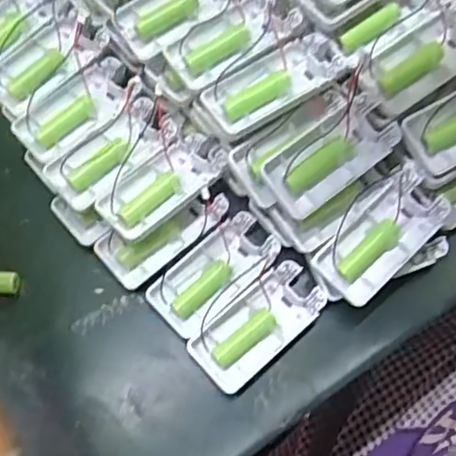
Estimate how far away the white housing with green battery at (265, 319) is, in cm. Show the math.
Endpoints: (206, 374), (313, 278)
Physical span ≈ 9.8 cm
Apparent span = sqrt((313 - 206)^2 + (374 - 278)^2) = 144 px
Focal length ≈ 590 px
Distance from the camera = focal length * physical span / apparent span = 590 * 9.8 / 144 = 40.2 cm
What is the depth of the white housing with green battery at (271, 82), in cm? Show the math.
Endpoints: (203, 128), (336, 47)
Physical span ≈ 10.5 cm
Apparent span = sqrt((336 - 203)^2 + (128 - 47)^2) = 156 px
Distance from the camera = focal length * physical span / apparent span = 590 * 10.5 / 156 = 39.7 cm
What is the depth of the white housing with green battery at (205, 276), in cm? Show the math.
Endpoints: (163, 320), (263, 229)
Physical span ≈ 9.6 cm
Apparent span = sqrt((263 - 163)^2 + (320 - 229)^2) = 135 px
Distance from the camera = focal length * physical span / apparent span = 590 * 9.6 / 135 = 42.0 cm
